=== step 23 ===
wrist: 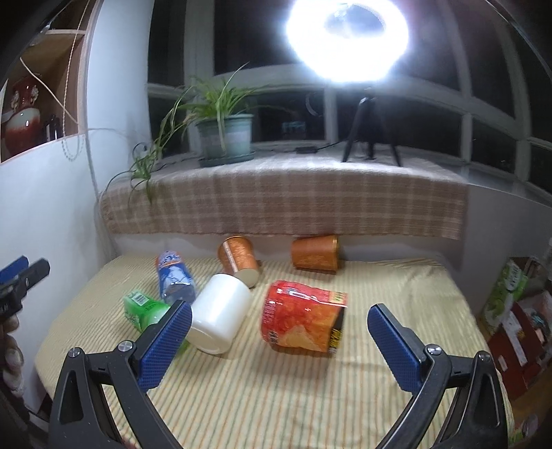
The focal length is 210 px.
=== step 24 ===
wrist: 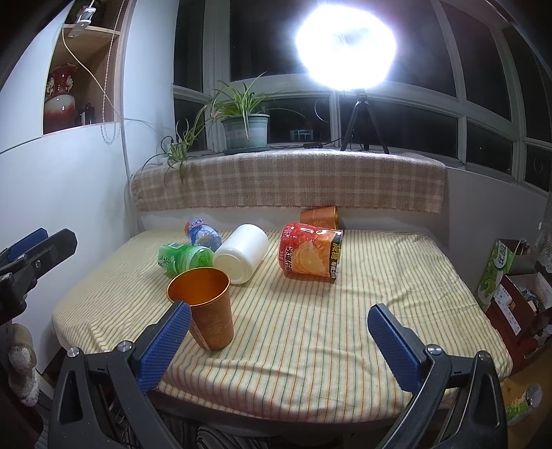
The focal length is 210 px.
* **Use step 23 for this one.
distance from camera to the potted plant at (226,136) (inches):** 17
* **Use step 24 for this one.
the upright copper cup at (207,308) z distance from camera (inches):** 8
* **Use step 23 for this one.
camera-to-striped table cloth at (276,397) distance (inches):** 8
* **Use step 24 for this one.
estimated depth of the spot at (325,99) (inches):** 39
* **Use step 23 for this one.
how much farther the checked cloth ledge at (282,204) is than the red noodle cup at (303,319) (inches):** 7
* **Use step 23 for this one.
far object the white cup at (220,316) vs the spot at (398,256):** spot at (398,256)
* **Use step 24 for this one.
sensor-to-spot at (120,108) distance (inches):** 18
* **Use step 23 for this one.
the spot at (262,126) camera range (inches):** 40
